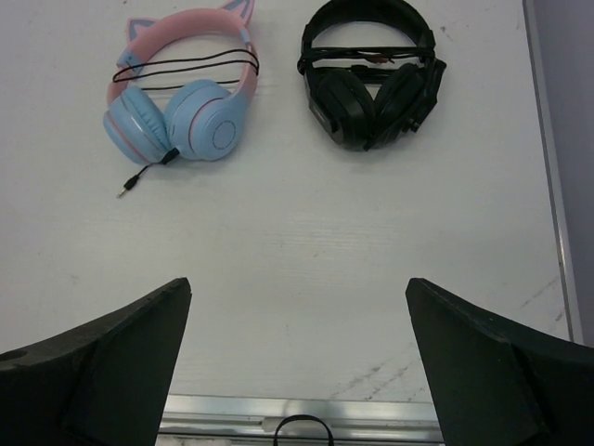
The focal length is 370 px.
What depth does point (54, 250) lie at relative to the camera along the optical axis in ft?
1.346

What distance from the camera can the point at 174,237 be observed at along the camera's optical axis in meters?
0.410

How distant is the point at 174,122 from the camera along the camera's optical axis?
14.30 inches

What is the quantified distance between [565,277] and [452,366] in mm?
373

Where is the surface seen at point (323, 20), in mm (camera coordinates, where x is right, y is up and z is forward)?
(27, 249, 440)

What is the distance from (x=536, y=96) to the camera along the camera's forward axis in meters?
0.444

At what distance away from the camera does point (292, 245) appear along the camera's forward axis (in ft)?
1.327

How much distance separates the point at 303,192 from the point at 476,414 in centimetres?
34.1

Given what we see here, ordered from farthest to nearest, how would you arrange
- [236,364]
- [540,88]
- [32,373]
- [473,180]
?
[540,88] > [473,180] > [236,364] > [32,373]

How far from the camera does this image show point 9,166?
0.435 metres

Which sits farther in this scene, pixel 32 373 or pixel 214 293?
pixel 214 293

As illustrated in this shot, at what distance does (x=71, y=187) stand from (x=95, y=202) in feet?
0.118

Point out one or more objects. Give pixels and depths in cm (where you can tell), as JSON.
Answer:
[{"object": "black headphones", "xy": [371, 83]}, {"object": "cable", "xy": [187, 66]}, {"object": "worktop", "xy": [306, 242], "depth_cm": 40.5}]

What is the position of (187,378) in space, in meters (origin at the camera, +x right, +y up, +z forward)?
(-0.118, -0.158, 0.376)

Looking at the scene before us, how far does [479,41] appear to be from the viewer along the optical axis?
0.459m

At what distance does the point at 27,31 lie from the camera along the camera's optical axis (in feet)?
1.570

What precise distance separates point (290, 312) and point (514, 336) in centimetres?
32.0
